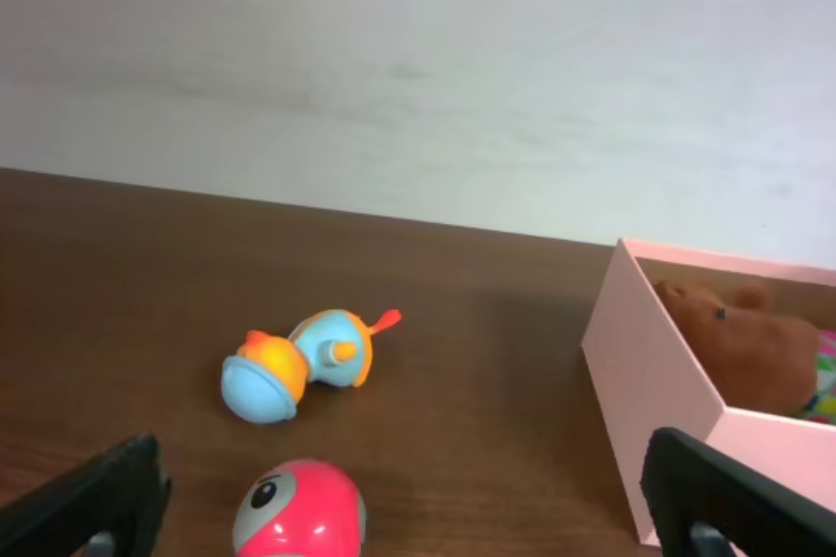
**From the fingertips, how far forward (along the gripper axis) is the blue-and-orange toy @ (324, 355)? Use inches. Say it as you would aloud.**
Eight inches.

**The distance from the gripper fingertips to the brown plush @ (754, 345) is what? Use inches. Say it as you would aloud.**
Thirteen inches.

**Where does the blue-and-orange toy @ (324, 355) sit laterally compared with the fingertips? Use inches. Say it as you would aloud.**
Left two inches.

